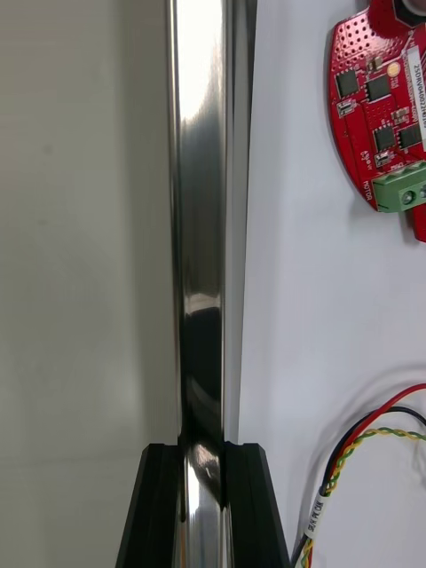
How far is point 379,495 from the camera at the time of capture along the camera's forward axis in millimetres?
173

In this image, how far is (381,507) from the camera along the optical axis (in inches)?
6.92

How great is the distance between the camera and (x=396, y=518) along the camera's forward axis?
17.9 cm

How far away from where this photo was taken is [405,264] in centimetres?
14.0

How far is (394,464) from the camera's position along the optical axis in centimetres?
16.8

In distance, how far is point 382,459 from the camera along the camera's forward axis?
0.166 metres

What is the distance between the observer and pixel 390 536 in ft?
0.600

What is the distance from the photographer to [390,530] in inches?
7.15
